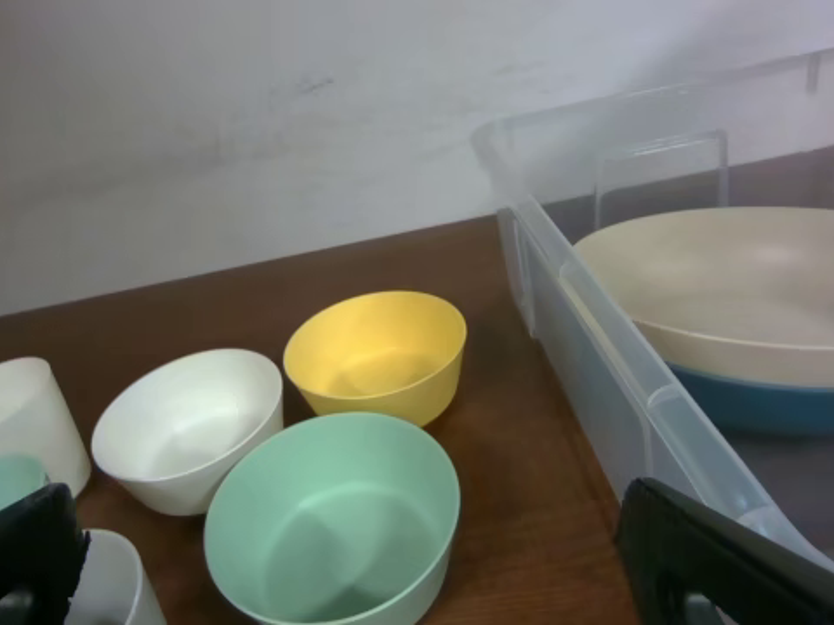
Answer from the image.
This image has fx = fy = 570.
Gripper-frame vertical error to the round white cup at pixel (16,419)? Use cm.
down 12.1
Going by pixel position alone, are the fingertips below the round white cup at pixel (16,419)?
yes
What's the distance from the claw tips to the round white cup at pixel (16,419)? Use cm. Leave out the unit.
29.5
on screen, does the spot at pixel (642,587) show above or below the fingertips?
below
